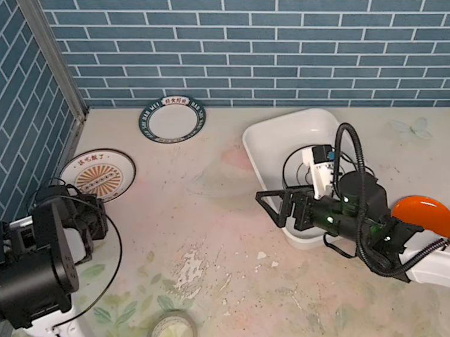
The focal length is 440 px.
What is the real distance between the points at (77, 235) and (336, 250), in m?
0.438
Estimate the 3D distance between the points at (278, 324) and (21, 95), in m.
0.763
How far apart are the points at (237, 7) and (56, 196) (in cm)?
57.5
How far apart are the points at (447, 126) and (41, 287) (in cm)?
107.1
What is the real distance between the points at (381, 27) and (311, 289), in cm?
64.4
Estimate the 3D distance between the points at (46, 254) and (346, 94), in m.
0.921
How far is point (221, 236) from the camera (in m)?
0.994
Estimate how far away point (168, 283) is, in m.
0.920
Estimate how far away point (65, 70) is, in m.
1.167
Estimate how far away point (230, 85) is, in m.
1.238
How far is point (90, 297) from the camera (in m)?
0.905
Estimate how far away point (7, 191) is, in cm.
94.2
